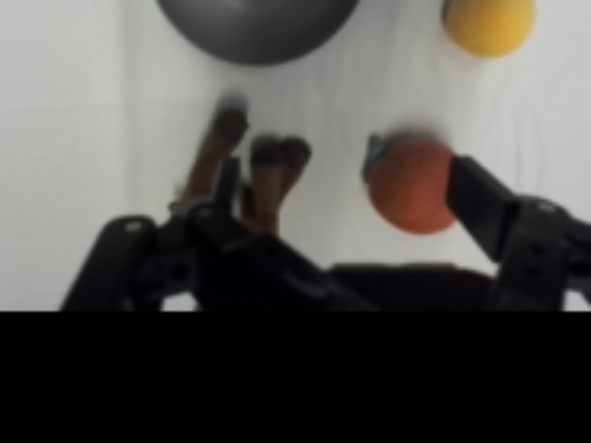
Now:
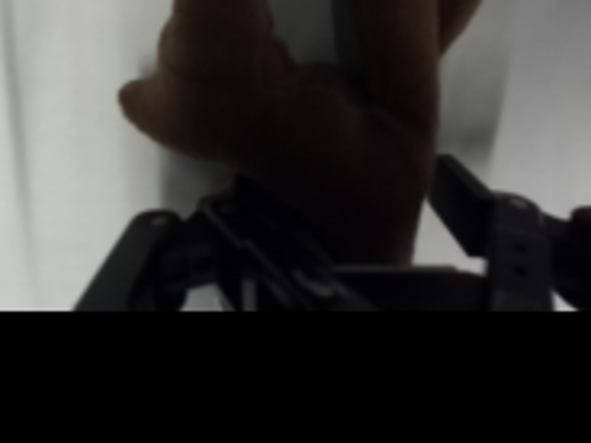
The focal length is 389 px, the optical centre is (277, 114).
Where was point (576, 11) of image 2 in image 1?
[349, 168]
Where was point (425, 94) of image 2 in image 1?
[270, 215]
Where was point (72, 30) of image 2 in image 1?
[152, 173]
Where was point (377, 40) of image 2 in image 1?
[257, 196]
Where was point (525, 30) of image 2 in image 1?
[329, 175]
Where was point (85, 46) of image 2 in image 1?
[156, 178]
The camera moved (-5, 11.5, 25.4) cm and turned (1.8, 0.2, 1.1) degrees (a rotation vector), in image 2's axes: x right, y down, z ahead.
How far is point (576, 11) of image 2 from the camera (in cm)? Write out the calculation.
Same point in image 1: (349, 168)
Lens distortion: small
With the camera's turn undone = (349, 168) rotated by (-1.8, -0.2, -1.1) degrees = (349, 179)
Parallax in x = 349 - 576 = -227 px
Pixels from centre = 349 - 277 = 72 px
Depth = (focal length × move right - pixels from centre × move ahead) / parallax = (389 × (-5) - 72 × 25.4) / (-227) = (-1945 - 1828.8) / (-227) = -3773.8 / (-227) = 16.6 cm
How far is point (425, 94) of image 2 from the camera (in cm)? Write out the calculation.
Same point in image 1: (270, 215)
Lens distortion: small
With the camera's turn undone = (270, 215) rotated by (-1.8, -0.2, -1.1) degrees = (271, 228)
Parallax in x = 271 - 425 = -154 px
Pixels from centre = 271 - 277 = -6 px
Depth = (focal length × move right - pixels from centre × move ahead) / parallax = (389 × (-5) - (-6) × 25.4) / (-154) = (-1945 - (-152.4)) / (-154) = -1792.6 / (-154) = 11.6 cm
